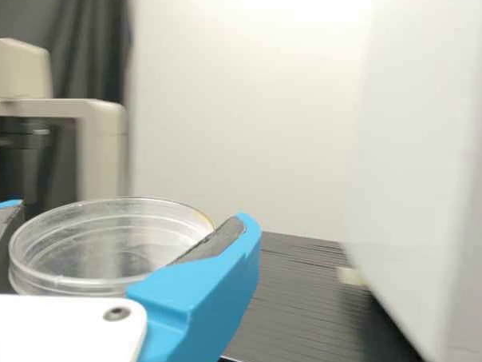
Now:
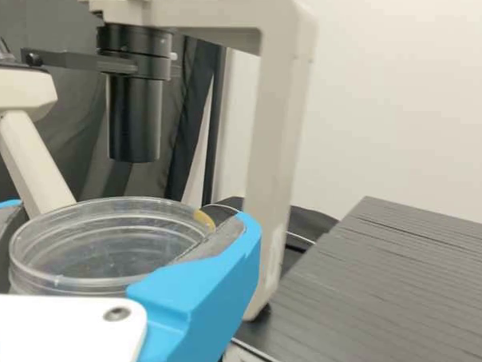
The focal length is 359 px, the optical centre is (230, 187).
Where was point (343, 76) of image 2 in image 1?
[222, 133]
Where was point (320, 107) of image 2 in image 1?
[208, 159]
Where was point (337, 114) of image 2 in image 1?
[221, 164]
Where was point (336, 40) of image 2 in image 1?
[213, 105]
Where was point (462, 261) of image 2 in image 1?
[280, 261]
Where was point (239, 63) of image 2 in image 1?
[138, 126]
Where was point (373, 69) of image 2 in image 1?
[244, 127]
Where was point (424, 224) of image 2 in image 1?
[269, 241]
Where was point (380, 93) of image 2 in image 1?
[251, 145]
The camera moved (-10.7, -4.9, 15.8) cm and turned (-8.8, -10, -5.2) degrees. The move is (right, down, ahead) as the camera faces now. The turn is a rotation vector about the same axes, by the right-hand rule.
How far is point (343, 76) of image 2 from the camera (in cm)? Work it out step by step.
Same point in image 1: (222, 133)
Lens distortion: small
Corrected for the turn = (222, 133) rotated by (8.8, 10, 5.2) degrees = (294, 76)
Parallax in x = 294 − 343 = -49 px
Pixels from centre = 294 − 230 = 64 px
Depth = (focal length × move right − pixels from centre × move ahead) / parallax = (359 × (-10.7) − 64 × 15.8) / (-49) = (-3841.3 − 1011.2) / (-49) = -4852.5 / (-49) = 99.0 cm
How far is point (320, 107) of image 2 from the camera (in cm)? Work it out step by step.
Same point in image 1: (208, 159)
Lens distortion: small
Corrected for the turn = (208, 159) rotated by (8.8, 10, 5.2) degrees = (276, 103)
Parallax in x = 276 − 320 = -44 px
Pixels from centre = 276 − 230 = 46 px
Depth = (focal length × move right − pixels from centre × move ahead) / parallax = (359 × (-10.7) − 46 × 15.8) / (-44) = (-3841.3 − 726.8) / (-44) = -4568.1 / (-44) = 103.8 cm
